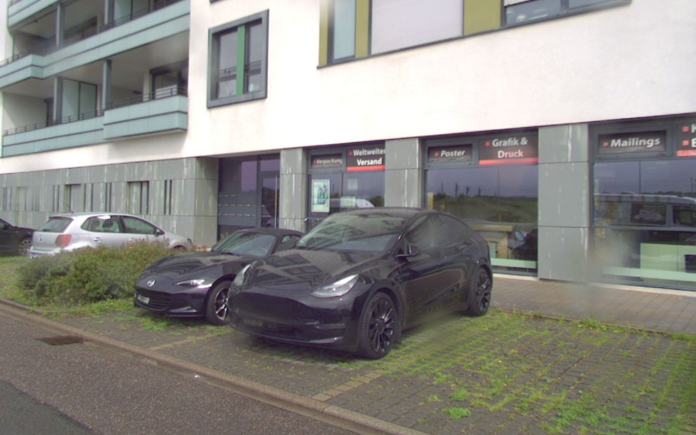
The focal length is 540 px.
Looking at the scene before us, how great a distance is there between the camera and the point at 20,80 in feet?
84.1

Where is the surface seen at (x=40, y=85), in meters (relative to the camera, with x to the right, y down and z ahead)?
(-15.91, -6.62, 26.39)

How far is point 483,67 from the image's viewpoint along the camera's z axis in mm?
12116

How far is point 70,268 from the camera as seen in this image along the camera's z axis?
850 cm

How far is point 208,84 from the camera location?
17.6m

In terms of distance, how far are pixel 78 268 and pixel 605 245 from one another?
9.93m

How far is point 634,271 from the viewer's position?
1081cm

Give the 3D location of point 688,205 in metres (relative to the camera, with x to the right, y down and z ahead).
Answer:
(5.98, -0.23, 10.23)

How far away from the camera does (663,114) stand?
10382 mm

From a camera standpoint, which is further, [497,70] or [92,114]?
[92,114]

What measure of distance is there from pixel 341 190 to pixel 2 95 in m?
22.4

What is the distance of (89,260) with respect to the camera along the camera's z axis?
846 cm

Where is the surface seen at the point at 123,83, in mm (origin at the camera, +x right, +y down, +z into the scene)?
(-11315, -6578, 26077)

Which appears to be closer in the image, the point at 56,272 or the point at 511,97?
the point at 56,272

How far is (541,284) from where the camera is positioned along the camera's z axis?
11.1 metres

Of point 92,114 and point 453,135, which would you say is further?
point 92,114

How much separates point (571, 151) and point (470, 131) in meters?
2.23

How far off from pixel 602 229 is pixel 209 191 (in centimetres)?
1223

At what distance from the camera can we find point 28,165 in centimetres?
2583

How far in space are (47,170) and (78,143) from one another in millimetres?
3070

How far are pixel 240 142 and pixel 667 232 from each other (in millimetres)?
11264

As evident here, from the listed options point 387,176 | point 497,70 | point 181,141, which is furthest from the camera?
point 181,141

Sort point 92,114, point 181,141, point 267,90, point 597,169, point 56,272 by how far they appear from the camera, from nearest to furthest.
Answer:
point 56,272, point 597,169, point 267,90, point 181,141, point 92,114
